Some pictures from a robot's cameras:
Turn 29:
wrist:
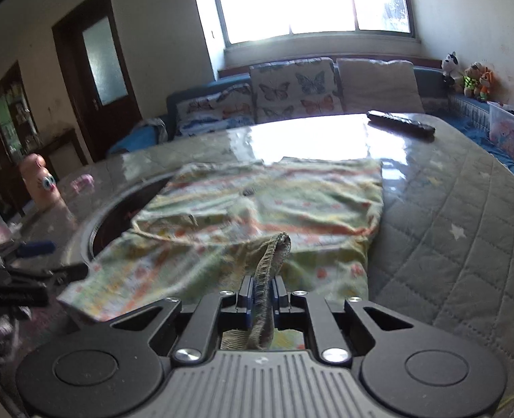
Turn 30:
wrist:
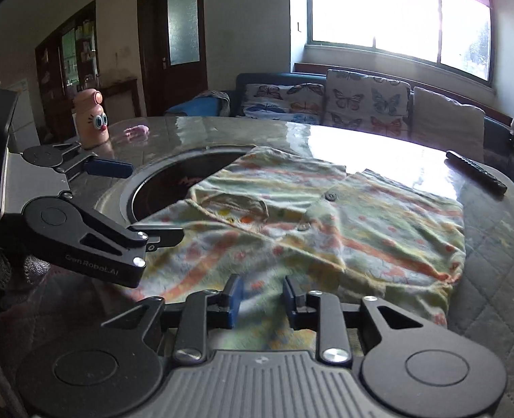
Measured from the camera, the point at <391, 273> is 7.1 inches away.
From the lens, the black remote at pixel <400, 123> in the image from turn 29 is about 17.7 inches away.
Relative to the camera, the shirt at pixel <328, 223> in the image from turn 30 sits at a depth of 9.3 inches.
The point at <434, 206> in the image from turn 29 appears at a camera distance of 9.5 inches.
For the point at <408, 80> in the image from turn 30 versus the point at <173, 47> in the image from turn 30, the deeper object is the point at <173, 47> in the image from turn 30.
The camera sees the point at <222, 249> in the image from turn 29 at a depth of 8.5 inches.
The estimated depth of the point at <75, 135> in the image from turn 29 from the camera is 85.2 inches.
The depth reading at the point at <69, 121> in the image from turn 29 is 81.9 inches.
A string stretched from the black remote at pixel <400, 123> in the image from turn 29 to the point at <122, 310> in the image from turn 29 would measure 22.3 inches.
